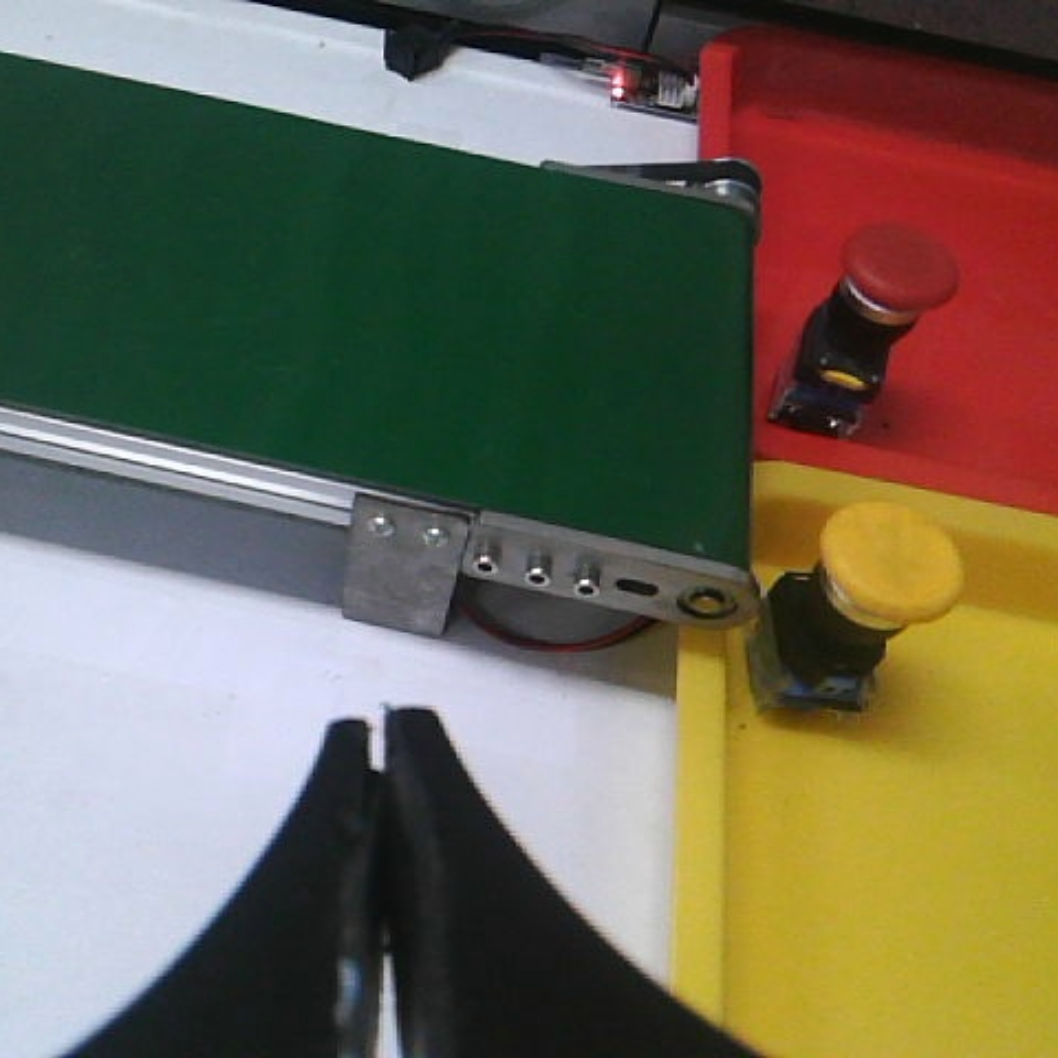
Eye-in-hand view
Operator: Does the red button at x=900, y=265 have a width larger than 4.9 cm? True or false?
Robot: False.
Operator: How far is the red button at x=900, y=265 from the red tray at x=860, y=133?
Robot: 19.3 cm.
